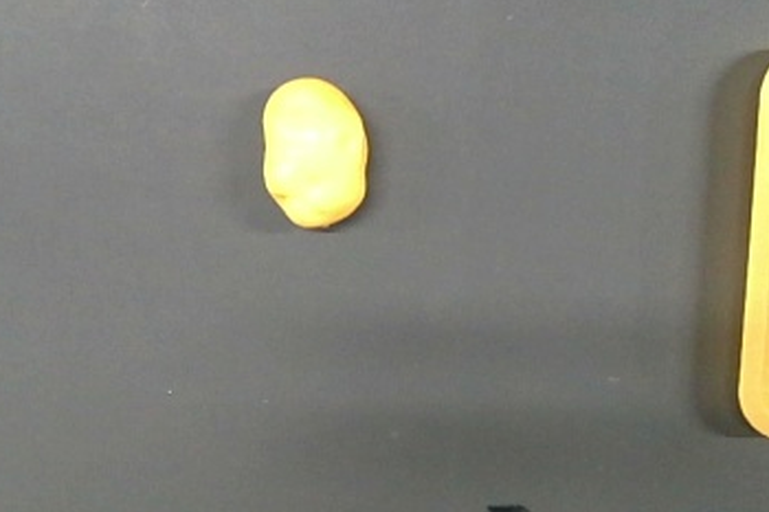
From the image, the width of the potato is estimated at 6.4 centimetres.
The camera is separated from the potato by 51.8 centimetres.
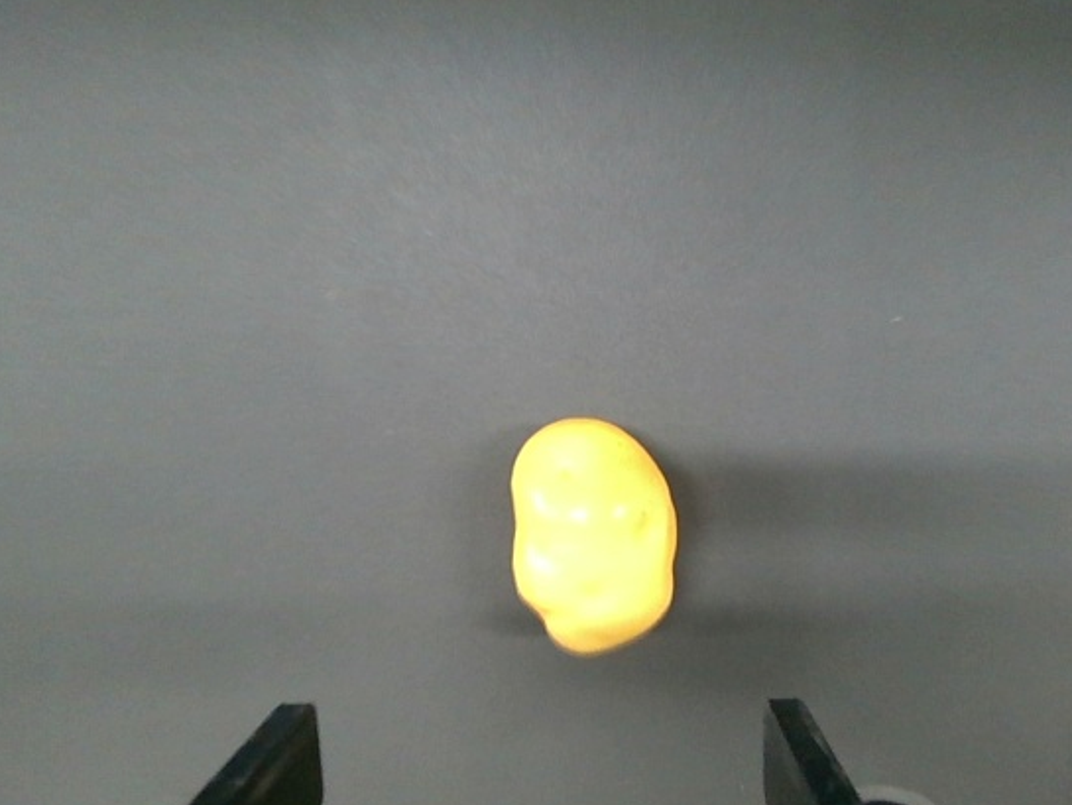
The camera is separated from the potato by 27.7 centimetres.
